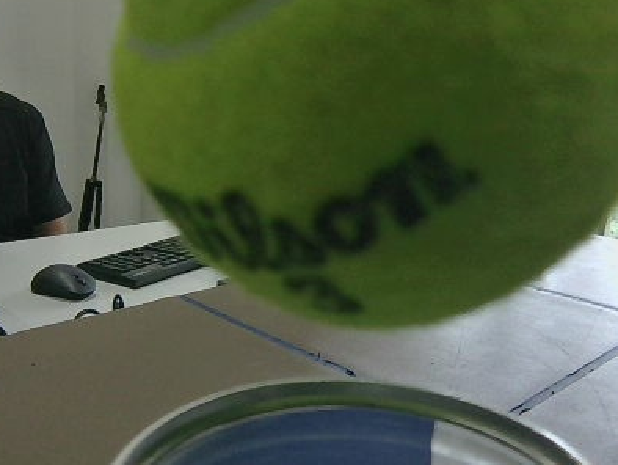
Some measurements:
Q: What's the z-distance of the spot at (236, 120) from the camera?
a) 15 millimeters b) 60 millimeters c) 118 millimeters d) 30 millimeters
A: c
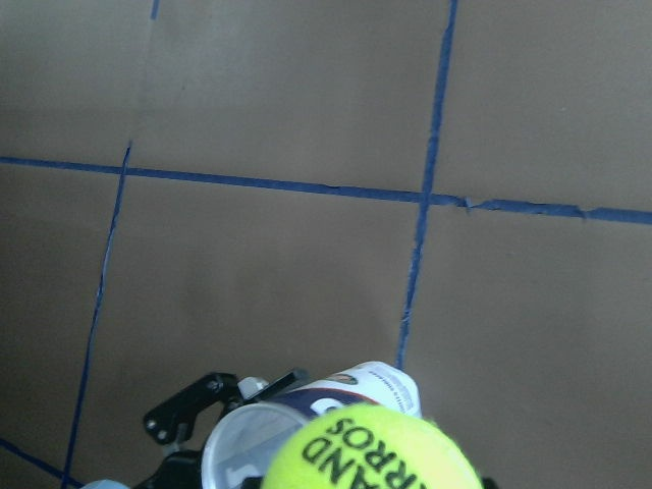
Q: What's the z-distance of the spot at (40, 209) from the camera?
a) 300 millimeters b) 453 millimeters c) 199 millimeters d) 684 millimeters
A: d
